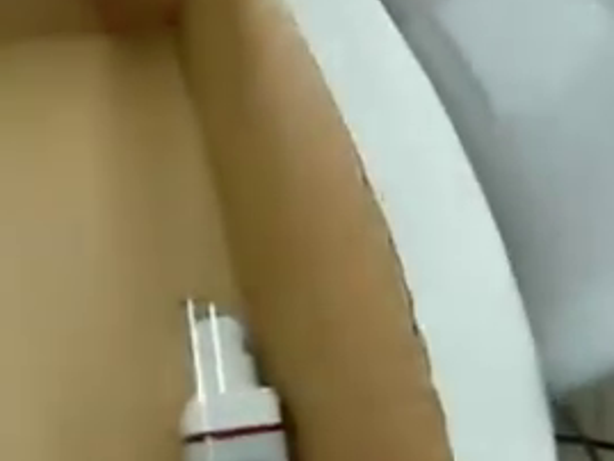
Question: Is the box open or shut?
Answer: Open.

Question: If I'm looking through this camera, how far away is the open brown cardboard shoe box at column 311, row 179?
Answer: Estimated at 4.6 inches.

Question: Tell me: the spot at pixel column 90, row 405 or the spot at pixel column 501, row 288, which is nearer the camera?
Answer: The spot at pixel column 90, row 405 is nearer the lens.

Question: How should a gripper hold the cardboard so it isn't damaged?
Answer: Gently, without crushing it.

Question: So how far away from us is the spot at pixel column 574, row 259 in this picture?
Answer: 9.3 inches from the camera.

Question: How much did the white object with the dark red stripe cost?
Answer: The photo can't show what it cost.

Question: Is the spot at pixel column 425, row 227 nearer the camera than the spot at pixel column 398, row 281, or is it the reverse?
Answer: Should be the spot at pixel column 398, row 281.

